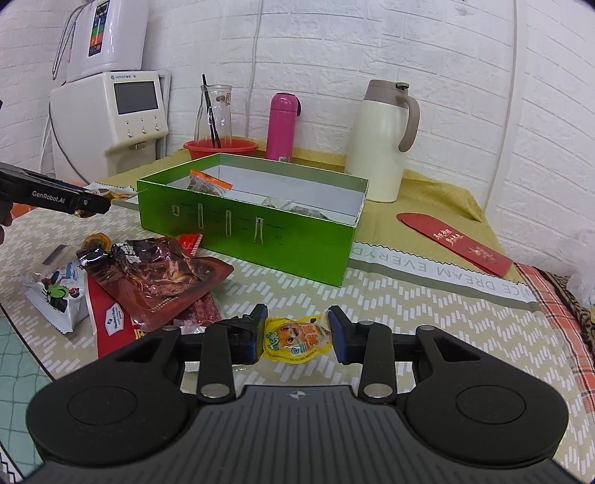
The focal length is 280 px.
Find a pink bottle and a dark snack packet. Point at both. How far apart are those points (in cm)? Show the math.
Pink bottle: pixel (286, 108), depth ≈ 57.6 cm
Dark snack packet: pixel (149, 276), depth ≈ 20.6 cm
Offset across the image ≈ 34.3 cm
Depth offset = 57.6 − 20.6 = 37.0 cm
Straight-line distance = √(offset across the image² + depth offset²) = √(34.3² + 37.0²) = 50.5 cm
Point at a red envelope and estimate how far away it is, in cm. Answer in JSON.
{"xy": [497, 264], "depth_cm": 36.2}
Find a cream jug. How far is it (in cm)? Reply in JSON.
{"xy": [387, 121], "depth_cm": 49.8}
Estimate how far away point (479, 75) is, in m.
0.47
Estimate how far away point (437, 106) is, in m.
0.54
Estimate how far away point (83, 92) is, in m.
0.53
